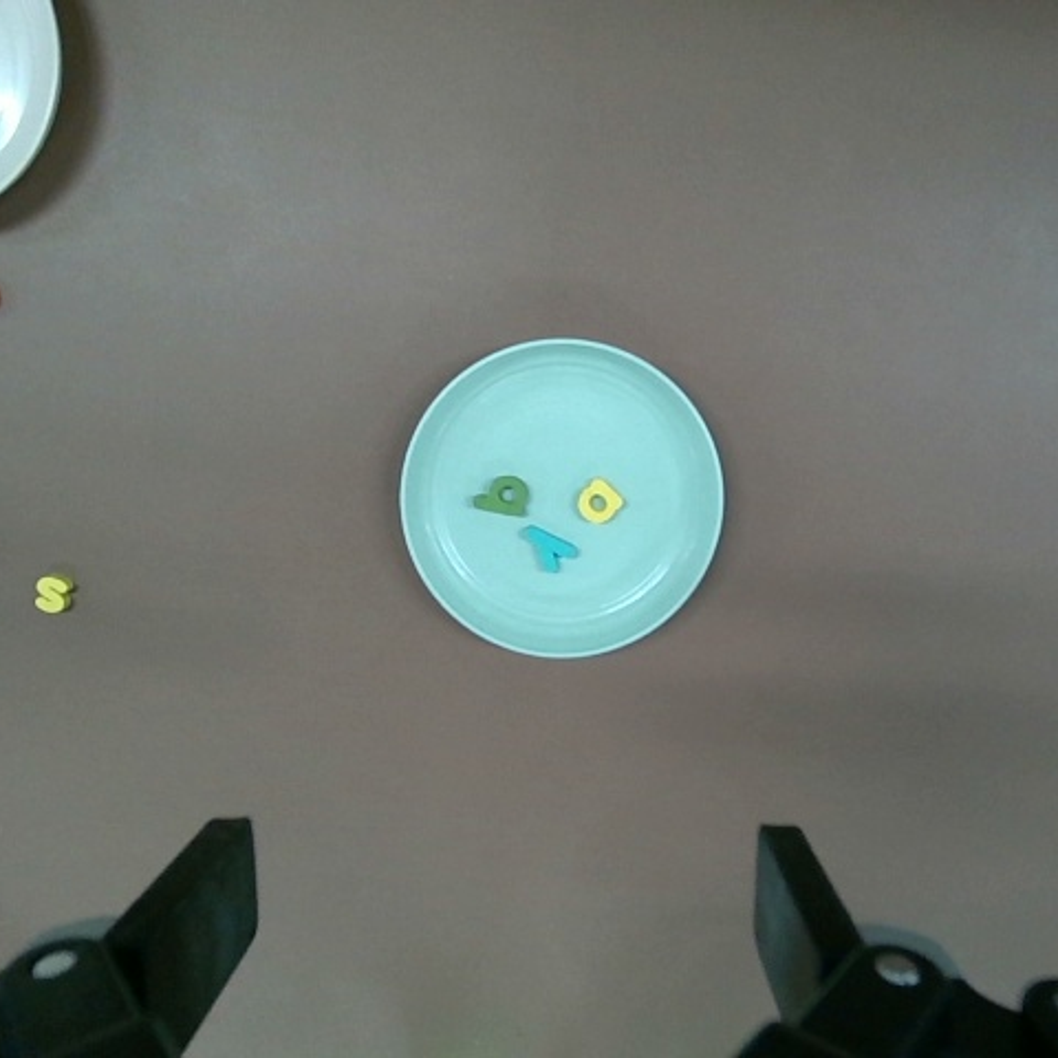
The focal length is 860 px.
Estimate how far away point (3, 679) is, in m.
0.580
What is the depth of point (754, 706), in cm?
57.4
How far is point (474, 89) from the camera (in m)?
0.502
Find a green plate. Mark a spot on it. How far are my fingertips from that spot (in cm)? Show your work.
Where the fingertips would meet: at (513, 843), depth ≈ 16.4 cm
Green plate: at (497, 609), depth ≈ 55.6 cm
Forward = object depth - fingertip depth = 55.6 - 16.4 = 39.2 cm
Right of the fingertips ≈ -3.6 cm
Down from the fingertips ≈ -1.0 cm
Total distance = √(forward² + right² + down²) = √(39.2² + (-3.6)² + (-1.0)²) = 39.4 cm
